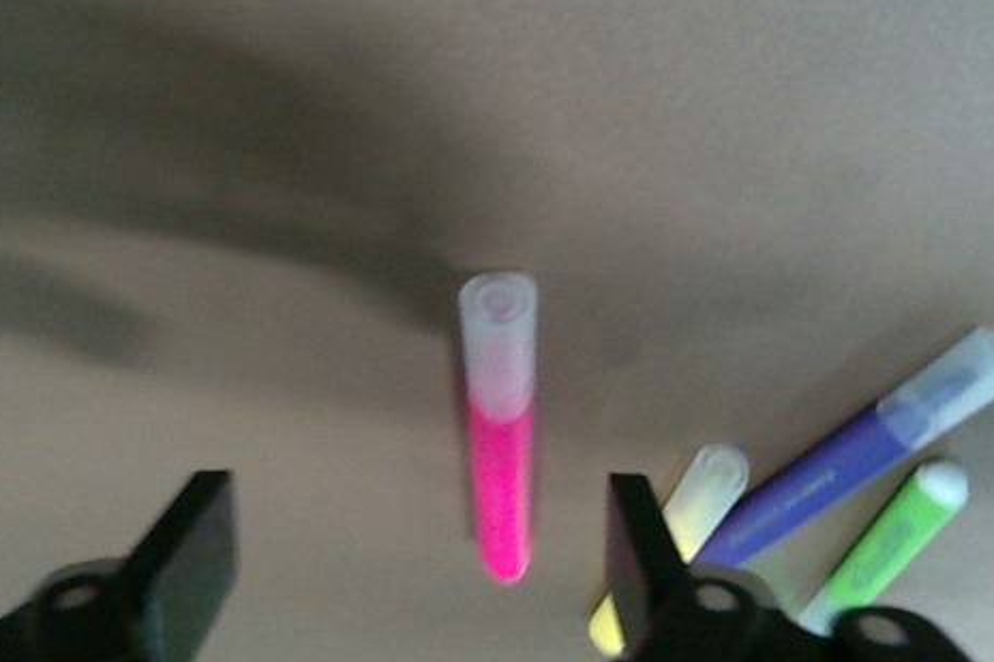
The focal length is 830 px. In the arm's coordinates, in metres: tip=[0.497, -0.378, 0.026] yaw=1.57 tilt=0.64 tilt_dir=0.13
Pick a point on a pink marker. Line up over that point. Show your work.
Pink marker: at (504, 444)
Going straight down, the gripper lands at: (408, 386)
Error right in the picture ≈ 0.022 m
Error up in the picture ≈ -0.017 m
Picture right, in the arm's axes = (cos(yaw), sin(yaw)) = (cos(1.57), sin(1.57)) = (0.001, 1.000)
Picture up, in the arm's axes = (-sin(yaw), cos(yaw)) = (-1.000, 0.001)
Move = error right · picture right + error up · picture up = 0.022 · (0.001, 1.000) + (-0.017) · (-1.000, 0.001) = (0.017, 0.022) m
Target = tip + move = (0.497, -0.378) + (0.017, 0.022) = (0.514, -0.356) m
Distance to move = √(0.017² + 0.022²) = 0.028 m
Lined up already (within 0.02 m)? 0.028 ≥ 0.02, so no
